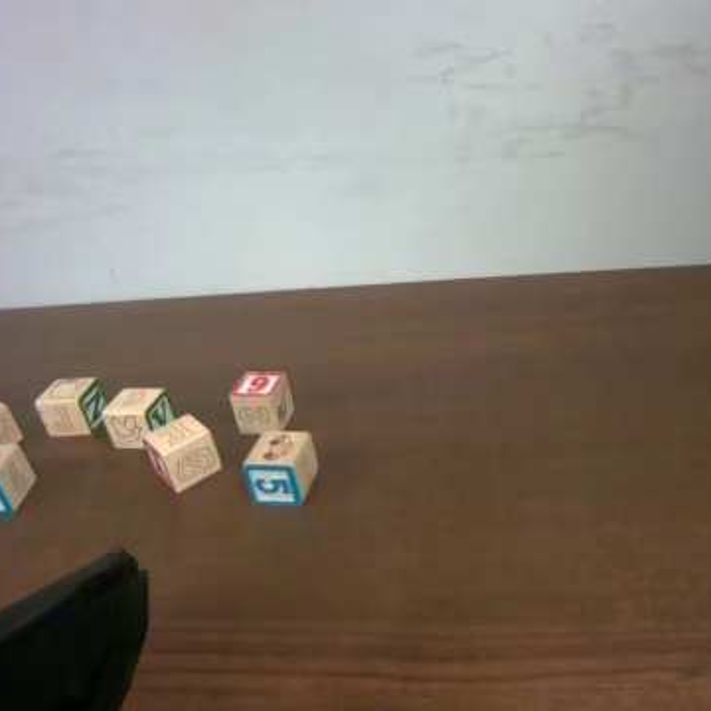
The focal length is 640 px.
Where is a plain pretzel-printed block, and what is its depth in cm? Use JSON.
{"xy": [180, 445], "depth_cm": 37.4}
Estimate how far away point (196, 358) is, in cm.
53.0
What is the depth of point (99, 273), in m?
0.636
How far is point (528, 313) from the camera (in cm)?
55.9
